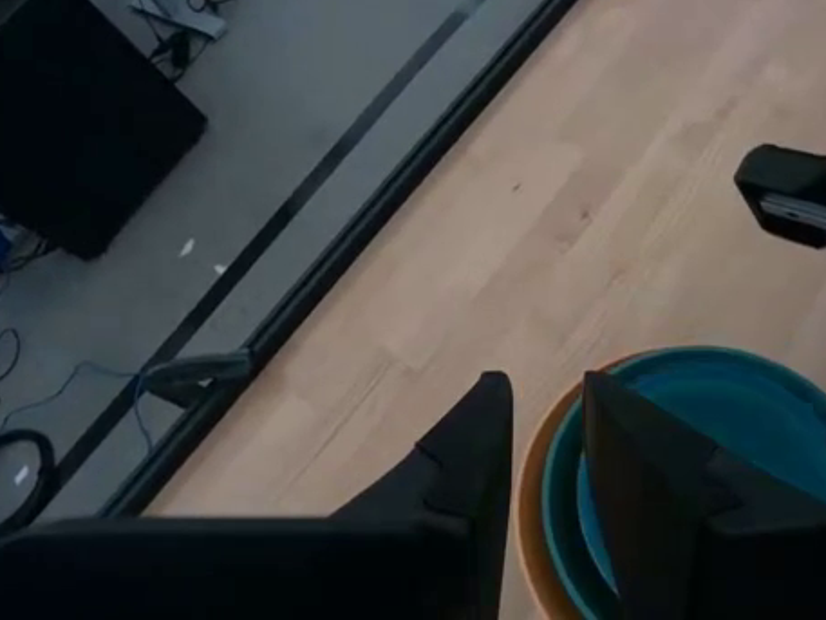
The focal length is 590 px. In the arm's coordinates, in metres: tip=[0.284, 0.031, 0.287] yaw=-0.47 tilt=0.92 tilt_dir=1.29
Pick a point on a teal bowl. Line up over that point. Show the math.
Teal bowl: pixel (725, 391)
Where the gripper would land: (637, 574)
Error right in the image ≈ 0.059 m
Error up in the image ≈ 0.076 m
Image right, in the arm's axes = (cos(yaw), sin(yaw)) = (cos(-0.47), sin(-0.47)) = (0.892, -0.453)
Image up, in the arm's axes = (-sin(yaw), cos(yaw)) = (0.453, 0.892)
Move = error right * image right + error up * image up = 0.059 * (0.892, -0.453) + 0.076 * (0.453, 0.892) = (0.087, 0.041) m
Goal = tip + move = (0.284, 0.031) + (0.087, 0.041) = (0.371, 0.072) m
Length of the move = sqrt(0.087^2 + 0.041^2) = 0.096 m
Lined up before moving (within 0.02 m)? 0.096 >= 0.02, so no
